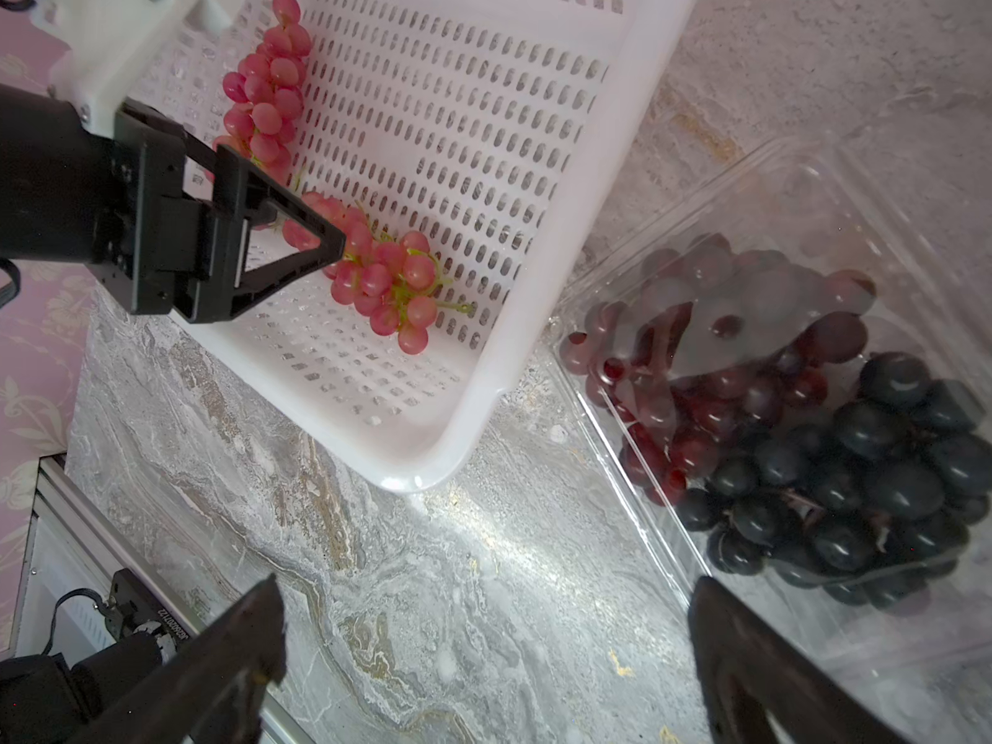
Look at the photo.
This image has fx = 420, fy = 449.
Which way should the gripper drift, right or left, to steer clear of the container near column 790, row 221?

Left.

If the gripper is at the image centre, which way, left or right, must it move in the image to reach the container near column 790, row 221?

Right.

